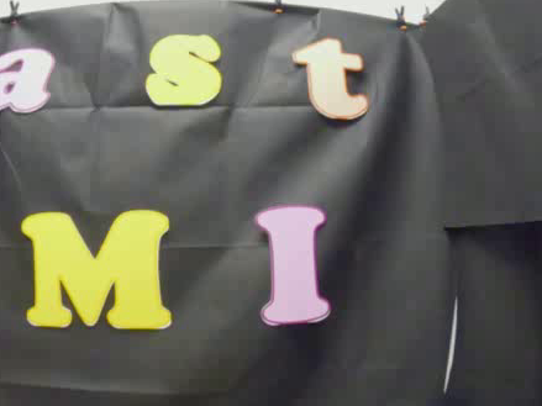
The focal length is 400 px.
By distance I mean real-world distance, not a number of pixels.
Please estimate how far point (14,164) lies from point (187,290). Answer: 57.3 centimetres.
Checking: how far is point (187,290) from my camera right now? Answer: 86.6 centimetres.
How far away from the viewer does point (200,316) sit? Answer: 85.1 centimetres.
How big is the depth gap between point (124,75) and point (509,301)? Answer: 24.2 centimetres.
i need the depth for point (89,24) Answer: 97.9 centimetres.
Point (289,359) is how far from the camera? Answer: 86.1 centimetres.
